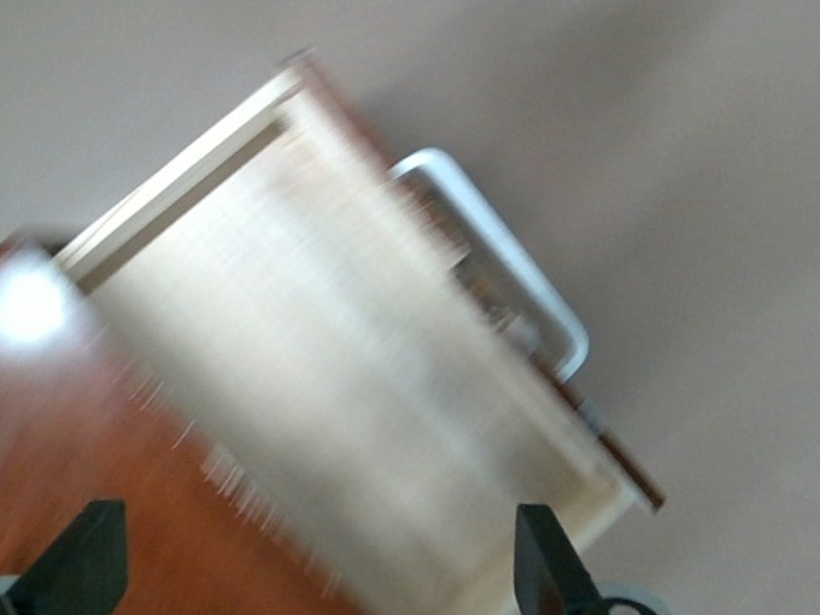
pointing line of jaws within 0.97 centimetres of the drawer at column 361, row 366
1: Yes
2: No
2
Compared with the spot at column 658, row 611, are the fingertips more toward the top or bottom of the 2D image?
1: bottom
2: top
2
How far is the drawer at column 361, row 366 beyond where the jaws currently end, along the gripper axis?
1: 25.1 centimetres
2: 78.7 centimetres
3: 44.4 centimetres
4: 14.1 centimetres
1
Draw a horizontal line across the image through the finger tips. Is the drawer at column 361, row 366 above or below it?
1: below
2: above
2
